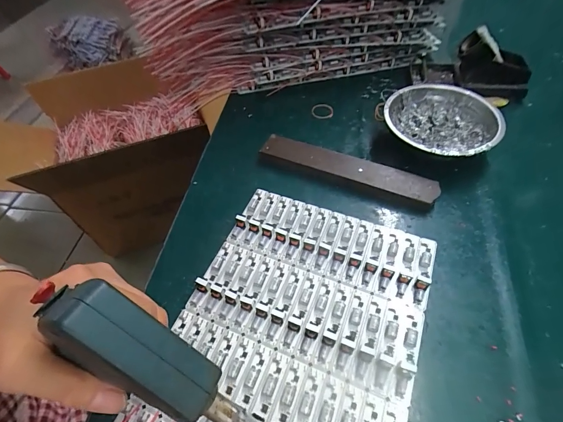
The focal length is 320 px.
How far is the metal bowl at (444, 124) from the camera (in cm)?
37.5
